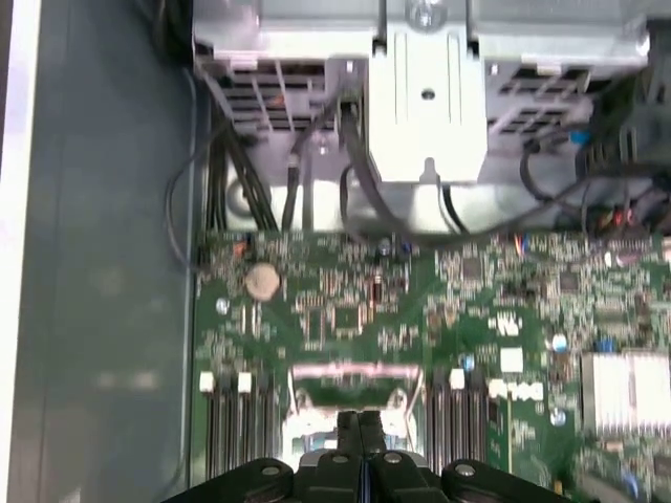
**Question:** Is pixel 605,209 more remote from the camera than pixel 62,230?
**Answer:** Yes

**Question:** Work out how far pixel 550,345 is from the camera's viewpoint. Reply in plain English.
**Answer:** Pixel 550,345 sits about 24.3 cm away.

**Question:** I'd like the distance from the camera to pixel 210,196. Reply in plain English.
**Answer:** Estimated at 26.4 cm.

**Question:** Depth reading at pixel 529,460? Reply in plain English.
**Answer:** 23.9 cm, roughly.

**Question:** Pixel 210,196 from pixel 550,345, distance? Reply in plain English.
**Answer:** Roughly 22.6 cm.

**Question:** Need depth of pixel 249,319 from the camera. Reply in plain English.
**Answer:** Looks like 24.4 cm.

